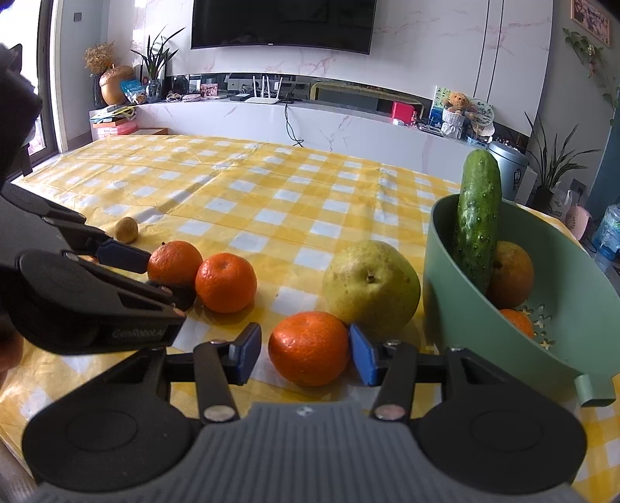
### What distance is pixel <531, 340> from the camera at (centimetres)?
9.7 centimetres

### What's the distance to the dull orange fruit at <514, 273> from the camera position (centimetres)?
18.7 centimetres

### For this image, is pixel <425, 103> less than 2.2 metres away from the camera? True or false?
true

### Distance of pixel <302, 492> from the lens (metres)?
0.036 metres

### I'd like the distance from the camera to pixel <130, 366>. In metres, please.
0.071 metres

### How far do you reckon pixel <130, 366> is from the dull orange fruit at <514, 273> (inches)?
9.7 inches

